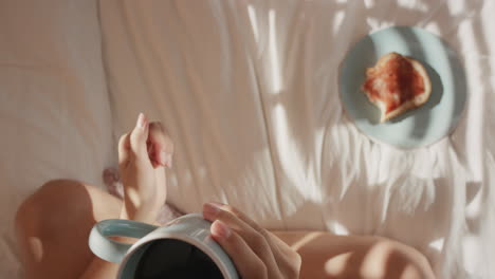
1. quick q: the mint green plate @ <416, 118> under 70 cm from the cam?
No
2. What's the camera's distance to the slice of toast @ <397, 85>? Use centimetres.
106.5 cm
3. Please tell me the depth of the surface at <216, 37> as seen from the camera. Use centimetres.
110.4 cm
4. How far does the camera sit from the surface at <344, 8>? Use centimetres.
108.9 cm
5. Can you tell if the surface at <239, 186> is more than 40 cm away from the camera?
Yes
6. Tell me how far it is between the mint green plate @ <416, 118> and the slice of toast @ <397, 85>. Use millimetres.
59 mm
